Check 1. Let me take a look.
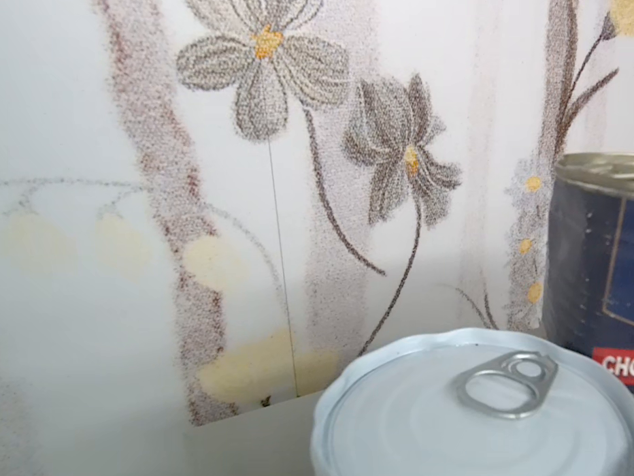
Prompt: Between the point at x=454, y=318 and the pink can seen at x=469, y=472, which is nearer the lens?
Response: pink can seen at x=469, y=472

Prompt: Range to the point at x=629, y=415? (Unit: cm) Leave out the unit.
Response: 7.9

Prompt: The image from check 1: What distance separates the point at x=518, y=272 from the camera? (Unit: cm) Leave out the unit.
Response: 38.6

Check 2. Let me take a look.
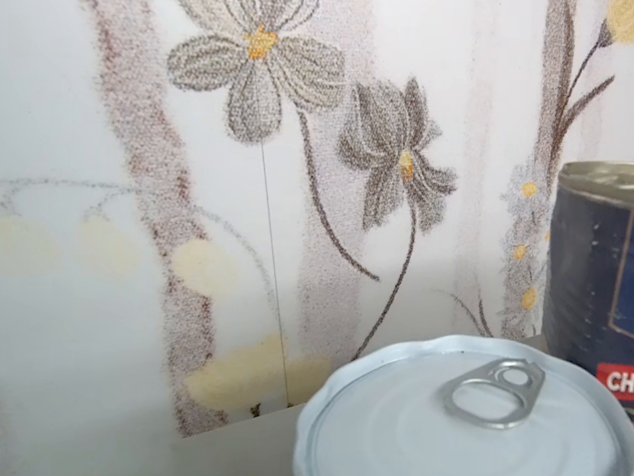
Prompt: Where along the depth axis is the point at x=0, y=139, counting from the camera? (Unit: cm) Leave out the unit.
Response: 26.0

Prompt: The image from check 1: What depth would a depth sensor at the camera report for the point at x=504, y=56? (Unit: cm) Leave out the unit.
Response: 33.6

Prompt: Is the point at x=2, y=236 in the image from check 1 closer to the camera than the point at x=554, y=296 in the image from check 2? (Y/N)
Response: N

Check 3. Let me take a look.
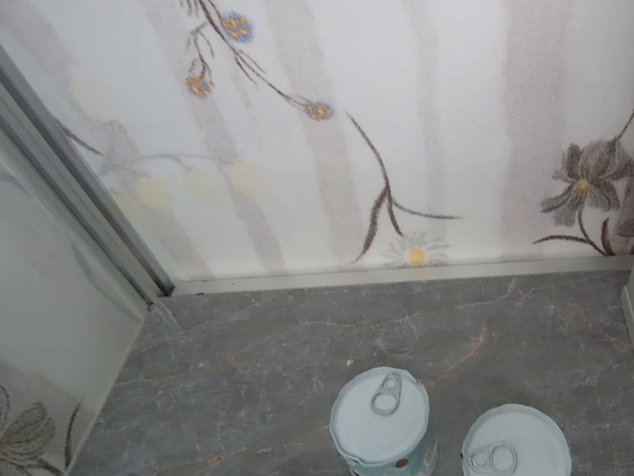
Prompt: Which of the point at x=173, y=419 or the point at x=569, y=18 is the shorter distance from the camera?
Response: point at x=569, y=18

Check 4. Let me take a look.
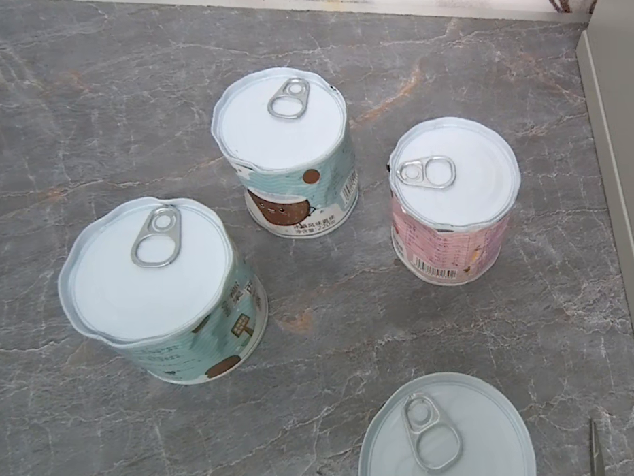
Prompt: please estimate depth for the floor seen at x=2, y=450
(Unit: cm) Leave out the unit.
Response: 28.2

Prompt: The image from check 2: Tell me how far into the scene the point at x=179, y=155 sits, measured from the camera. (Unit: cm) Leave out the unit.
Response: 28.3

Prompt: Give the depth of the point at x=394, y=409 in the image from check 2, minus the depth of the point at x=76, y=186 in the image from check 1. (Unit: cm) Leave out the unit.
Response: -17.9

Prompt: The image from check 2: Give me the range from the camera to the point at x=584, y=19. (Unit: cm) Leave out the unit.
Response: 34.9

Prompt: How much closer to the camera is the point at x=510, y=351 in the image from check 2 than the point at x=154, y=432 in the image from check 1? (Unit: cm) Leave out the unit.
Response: 20.4

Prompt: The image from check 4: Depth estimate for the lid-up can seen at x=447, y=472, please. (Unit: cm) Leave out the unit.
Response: 17.6

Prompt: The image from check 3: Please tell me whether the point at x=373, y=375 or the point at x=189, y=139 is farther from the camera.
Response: point at x=189, y=139

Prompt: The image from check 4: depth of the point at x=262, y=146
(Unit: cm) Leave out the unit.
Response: 27.9

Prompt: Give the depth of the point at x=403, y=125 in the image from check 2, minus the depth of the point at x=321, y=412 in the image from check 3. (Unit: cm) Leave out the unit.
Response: -9.6

